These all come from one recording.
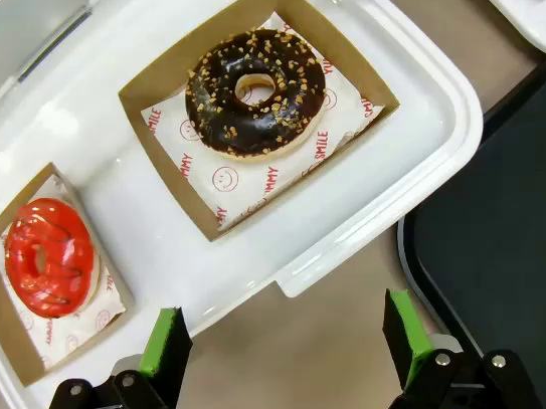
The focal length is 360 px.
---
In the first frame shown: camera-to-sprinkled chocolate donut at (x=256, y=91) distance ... 9.3 inches.
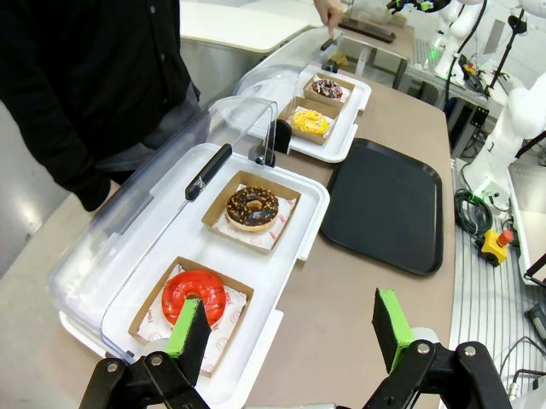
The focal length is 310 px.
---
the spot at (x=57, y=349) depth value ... 13.9 inches.
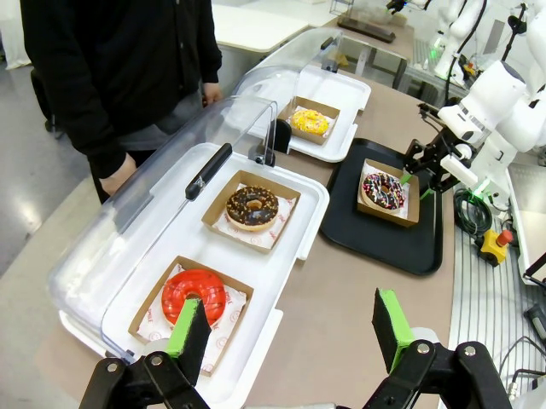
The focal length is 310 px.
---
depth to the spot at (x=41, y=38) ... 12.4 inches.
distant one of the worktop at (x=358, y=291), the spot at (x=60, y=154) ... The spot at (x=60, y=154).
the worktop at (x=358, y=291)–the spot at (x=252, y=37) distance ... 42.5 inches.
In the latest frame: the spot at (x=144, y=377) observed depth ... 3.6 inches.
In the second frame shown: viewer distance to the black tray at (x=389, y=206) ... 24.4 inches.
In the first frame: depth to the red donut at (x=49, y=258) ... 8.8 inches.
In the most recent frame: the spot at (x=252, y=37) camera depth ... 43.1 inches.
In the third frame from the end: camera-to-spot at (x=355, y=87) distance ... 9.2 inches.
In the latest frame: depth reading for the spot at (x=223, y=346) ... 15.8 inches.
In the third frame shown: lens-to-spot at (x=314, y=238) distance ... 21.8 inches.
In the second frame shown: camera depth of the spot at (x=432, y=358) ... 3.6 inches.
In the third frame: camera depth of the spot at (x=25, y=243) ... 47.2 inches.
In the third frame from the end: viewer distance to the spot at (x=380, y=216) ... 8.2 inches.
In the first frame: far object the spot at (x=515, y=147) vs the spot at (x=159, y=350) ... The spot at (x=515, y=147).
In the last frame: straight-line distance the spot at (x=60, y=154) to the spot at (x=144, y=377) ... 81.9 inches.
